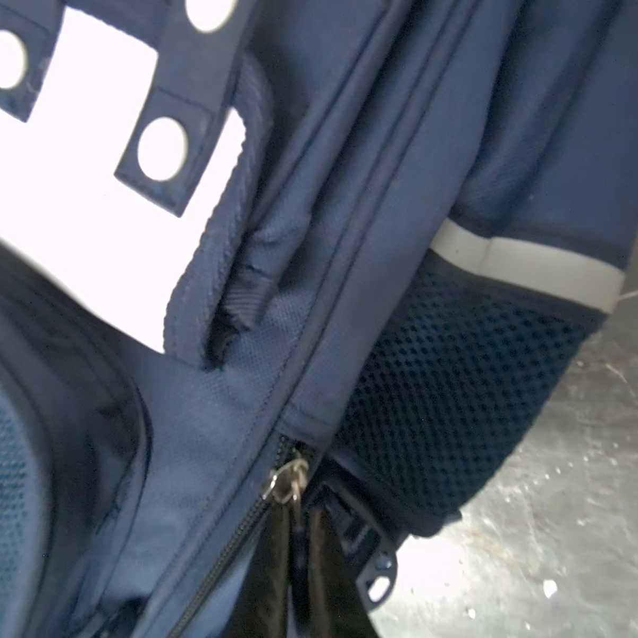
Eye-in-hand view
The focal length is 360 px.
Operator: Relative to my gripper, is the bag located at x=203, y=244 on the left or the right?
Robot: left
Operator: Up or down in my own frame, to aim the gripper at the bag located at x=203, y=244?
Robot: up
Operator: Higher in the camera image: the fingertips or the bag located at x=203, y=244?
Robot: the bag located at x=203, y=244
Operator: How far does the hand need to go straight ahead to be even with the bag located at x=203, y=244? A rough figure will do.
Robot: 3 cm
